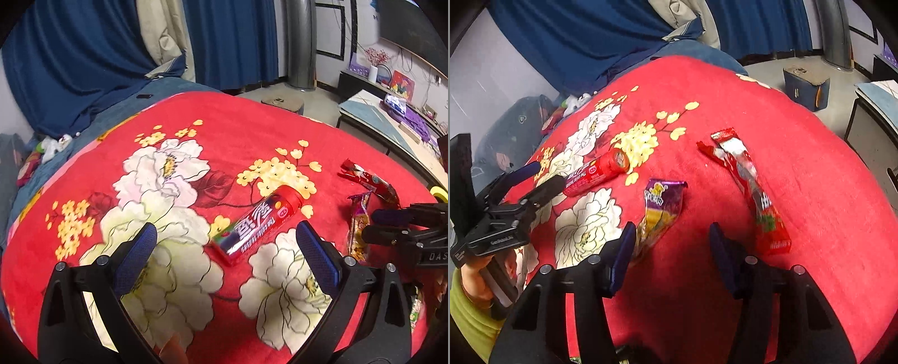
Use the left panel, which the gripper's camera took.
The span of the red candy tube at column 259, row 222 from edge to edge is 1 inch.
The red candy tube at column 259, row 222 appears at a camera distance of 5 inches.
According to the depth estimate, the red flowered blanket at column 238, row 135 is 10 inches from the camera.
